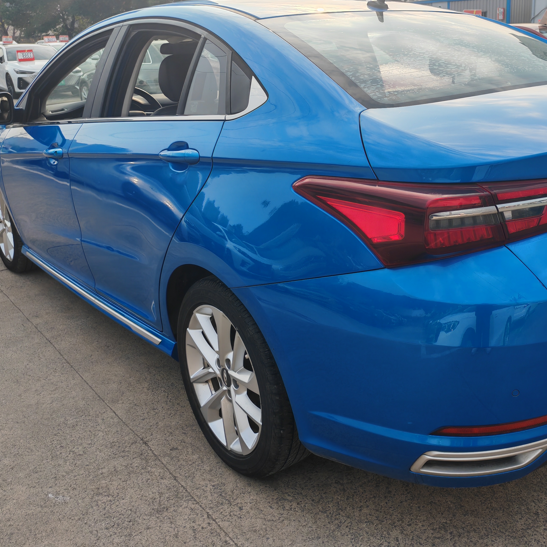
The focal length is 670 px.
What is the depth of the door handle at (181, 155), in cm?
189.2
